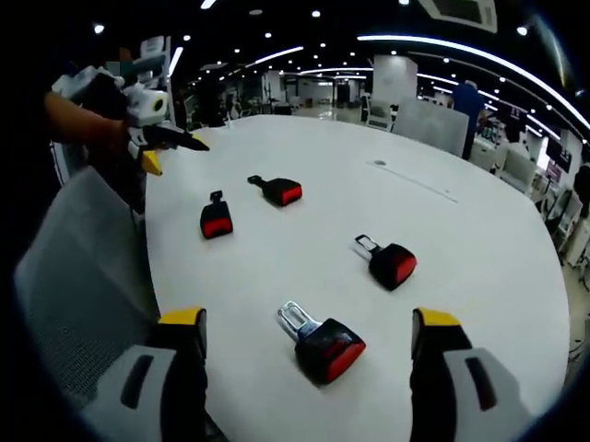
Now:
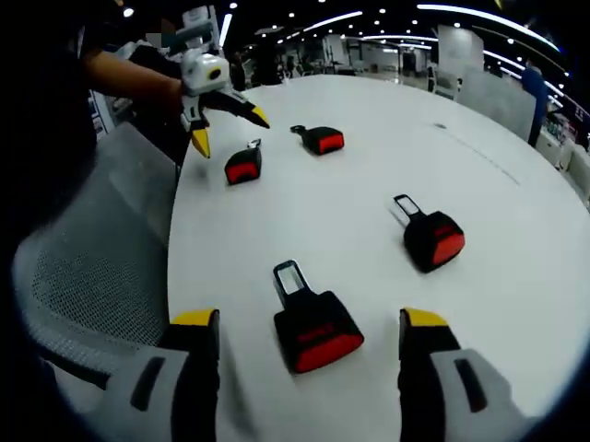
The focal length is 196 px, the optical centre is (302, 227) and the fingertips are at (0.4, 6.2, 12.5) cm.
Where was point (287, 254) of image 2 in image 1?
[283, 298]
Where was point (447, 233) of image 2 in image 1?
[403, 258]
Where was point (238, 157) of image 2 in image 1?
[208, 211]
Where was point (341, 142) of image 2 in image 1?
[300, 192]
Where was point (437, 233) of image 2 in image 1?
[395, 260]
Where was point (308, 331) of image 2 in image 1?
[328, 348]
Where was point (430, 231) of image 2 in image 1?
[389, 260]
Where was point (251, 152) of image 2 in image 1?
[219, 206]
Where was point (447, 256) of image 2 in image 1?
[405, 276]
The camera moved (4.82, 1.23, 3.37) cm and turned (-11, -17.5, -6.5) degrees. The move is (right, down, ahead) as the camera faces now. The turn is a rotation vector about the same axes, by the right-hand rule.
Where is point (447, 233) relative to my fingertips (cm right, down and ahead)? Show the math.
Same point in image 1: (403, 258)
Lens distortion: too large to triangulate
Depth by eye ~ 13.2 cm
Right of the camera ~ 12.3 cm
Down from the camera ~ 0.5 cm
From the fingertips = (right, down, depth) - fingertips = (12.3, 0.5, 13.2) - (0.4, 6.2, 12.5) = (11.9, -5.7, 0.7) cm
Between the fingers? no
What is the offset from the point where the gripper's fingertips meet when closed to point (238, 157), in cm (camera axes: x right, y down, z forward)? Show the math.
Same point in image 1: (208, 211)
Lens distortion: small
Without the rotation = (208, 211) rotated by (11, 17.5, 6.5) degrees = (276, 168)
Disparity in x = 276 - 238 = 38 px
Pixels from centre = 276 - 302 = -26 px
Depth = (focal length * move right - pixels from centre * move ahead) / disparity = (196 * 4.82 - (-26) * 3.37) / 38 = (944.72 - (-87.62)) / 38 = 1032.34 / 38 = 27.2 cm
Right of the camera ~ -9.6 cm
Down from the camera ~ -10.7 cm
From the fingertips = (right, down, depth) - fingertips = (-9.6, -10.7, 27.2) - (0.4, 6.2, 12.5) = (-10.0, -16.9, 14.7) cm
Between the fingers? no
